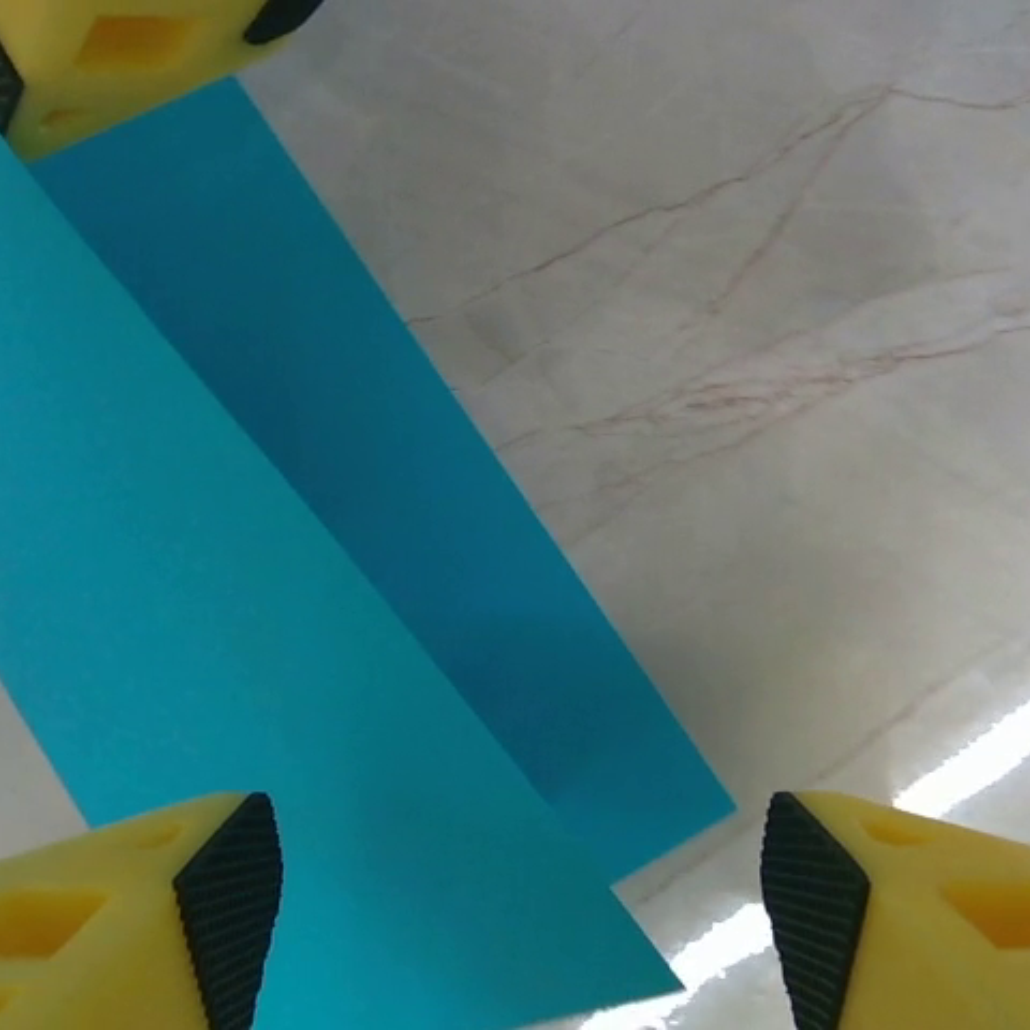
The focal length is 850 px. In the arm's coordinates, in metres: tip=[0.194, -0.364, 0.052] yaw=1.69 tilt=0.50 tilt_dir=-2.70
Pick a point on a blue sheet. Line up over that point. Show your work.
Blue sheet: at (192, 202)
Spot straight below the gripper: (556, 755)
Error right in the picture ≈ -0.058 m
Error up in the picture ≈ 0.089 m
Picture right, in the arm's axes = (cos(yaw), sin(yaw)) = (cos(1.69), sin(1.69)) = (-0.119, 0.993)
Picture up, in the arm's axes = (-sin(yaw), cos(yaw)) = (-0.993, -0.119)
Move = error right · picture right + error up · picture up = -0.058 · (-0.119, 0.993) + 0.089 · (-0.993, -0.119) = (-0.081, -0.068) m
Target = tip + move = (0.194, -0.364) + (-0.081, -0.068) = (0.113, -0.432) m
Distance to move = √((-0.081)² + (-0.068)²) = 0.106 m
Lined up before the move (within 0.02 m)? 0.106 ≥ 0.02, so no
